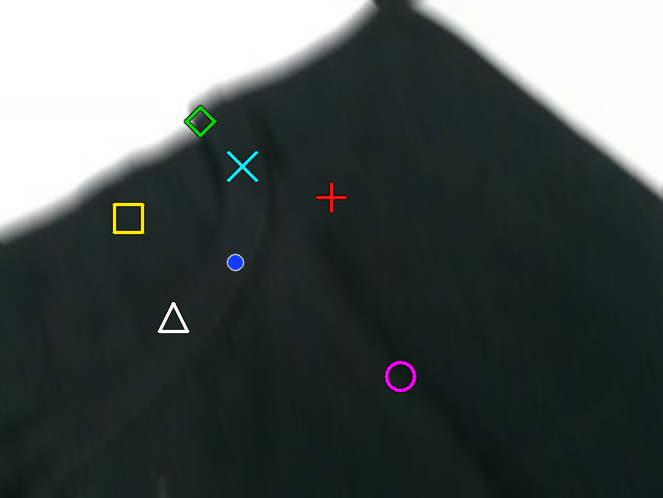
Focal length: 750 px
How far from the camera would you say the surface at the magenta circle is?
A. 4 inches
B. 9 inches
B
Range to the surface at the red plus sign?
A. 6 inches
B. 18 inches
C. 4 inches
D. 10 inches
D
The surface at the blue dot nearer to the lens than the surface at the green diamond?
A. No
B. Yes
B
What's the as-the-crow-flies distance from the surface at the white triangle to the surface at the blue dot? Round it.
1 inch
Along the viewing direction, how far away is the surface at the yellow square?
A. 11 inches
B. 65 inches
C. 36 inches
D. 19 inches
A
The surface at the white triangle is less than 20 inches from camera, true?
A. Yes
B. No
A
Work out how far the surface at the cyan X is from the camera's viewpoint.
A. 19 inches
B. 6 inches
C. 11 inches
C
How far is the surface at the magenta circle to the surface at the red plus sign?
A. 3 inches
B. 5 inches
A
